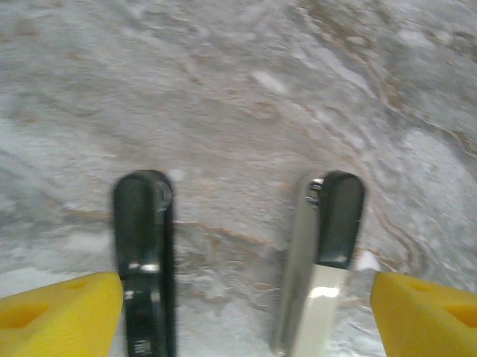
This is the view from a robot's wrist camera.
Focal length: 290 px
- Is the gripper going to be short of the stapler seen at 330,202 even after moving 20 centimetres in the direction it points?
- nope
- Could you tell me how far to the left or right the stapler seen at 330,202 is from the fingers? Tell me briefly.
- 5.7 centimetres to the right, more or less.
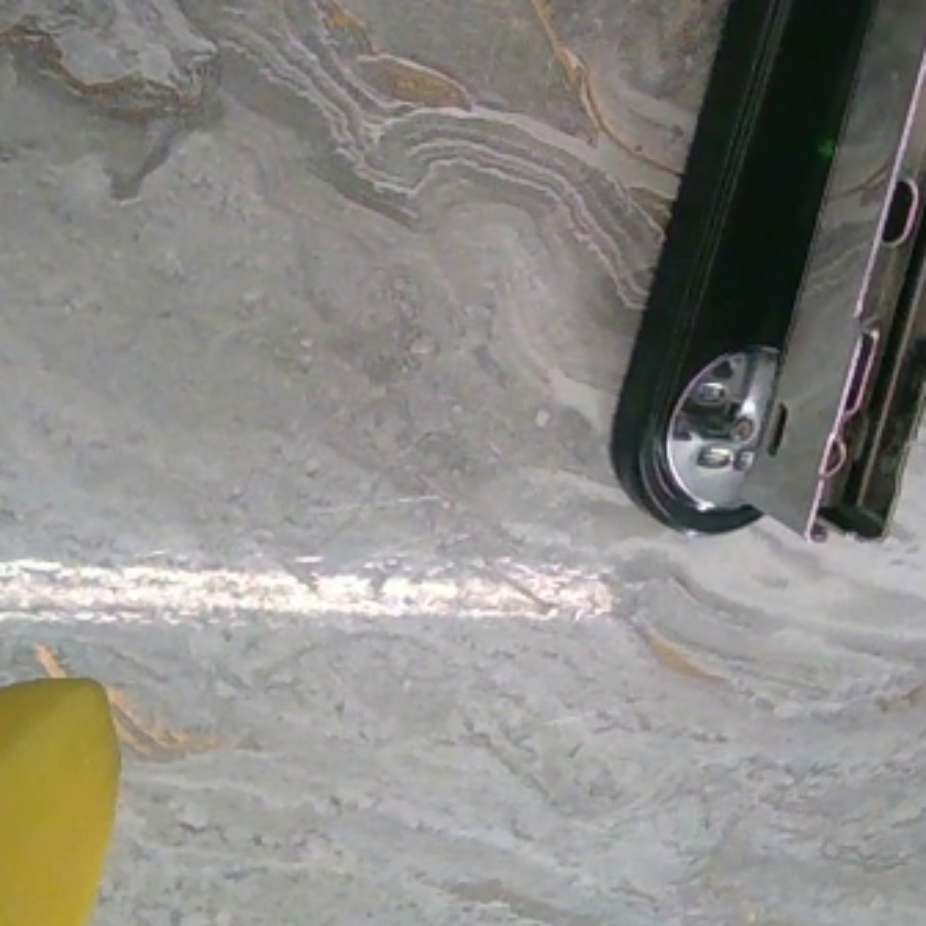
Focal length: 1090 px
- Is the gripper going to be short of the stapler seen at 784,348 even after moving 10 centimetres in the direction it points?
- nope
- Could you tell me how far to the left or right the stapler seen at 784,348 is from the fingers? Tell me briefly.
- 3.9 centimetres to the right, more or less.
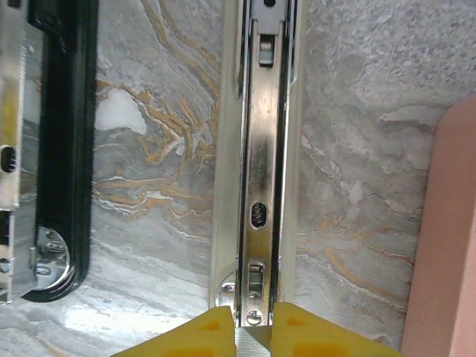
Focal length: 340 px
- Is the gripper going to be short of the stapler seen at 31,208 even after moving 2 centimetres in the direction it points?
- yep
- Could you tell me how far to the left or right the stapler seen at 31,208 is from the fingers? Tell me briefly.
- 8.1 centimetres to the left, more or less.
